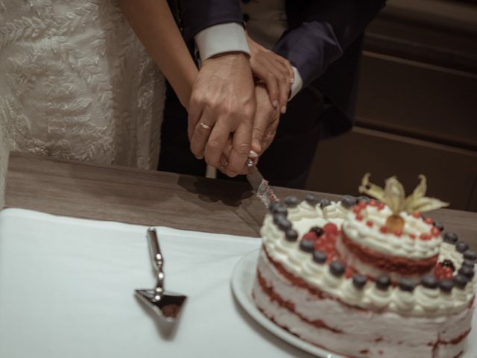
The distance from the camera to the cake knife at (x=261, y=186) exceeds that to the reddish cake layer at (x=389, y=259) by 1.4 ft.
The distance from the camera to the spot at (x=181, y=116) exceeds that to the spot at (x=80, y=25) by 1.3 ft.
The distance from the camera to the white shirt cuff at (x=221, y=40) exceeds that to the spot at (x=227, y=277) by 1.0 ft.
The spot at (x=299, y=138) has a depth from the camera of 7.5 ft.
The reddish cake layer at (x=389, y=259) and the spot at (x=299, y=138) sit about 3.1 ft from each other.
